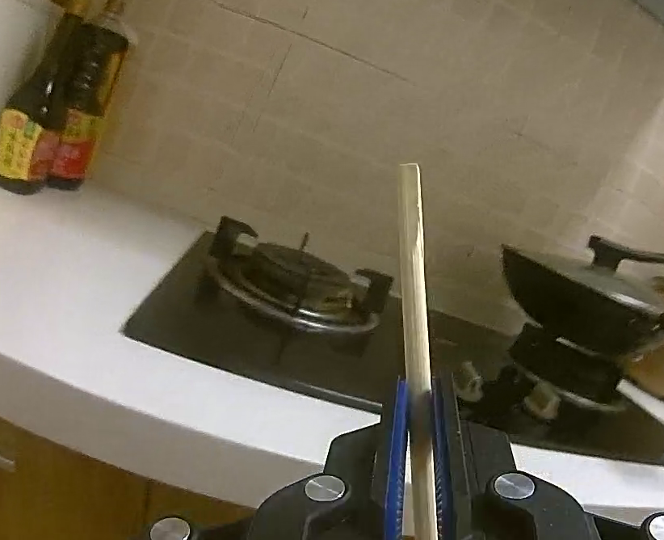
The spot at pixel 185,437 and the spot at pixel 476,302: which is further from the camera?
the spot at pixel 476,302
How much farther from the viewer is the spot at pixel 280,16 than the spot at pixel 280,523? I need it in metres.
about 0.706 m
Need the farther of the spot at pixel 572,369 and the spot at pixel 637,218 from the camera.
the spot at pixel 637,218
how far the spot at pixel 280,16 from the spot at pixel 637,218
I need it in metres.
about 0.843 m
